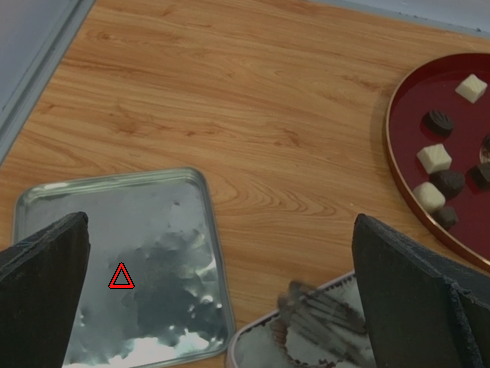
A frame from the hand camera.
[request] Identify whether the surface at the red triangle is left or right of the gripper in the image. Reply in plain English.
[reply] To bring the tool in line with the surface at the red triangle, nudge it left.
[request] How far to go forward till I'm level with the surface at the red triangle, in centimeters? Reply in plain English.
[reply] The approach depth from the fingertips to the surface at the red triangle is about 12.1cm.
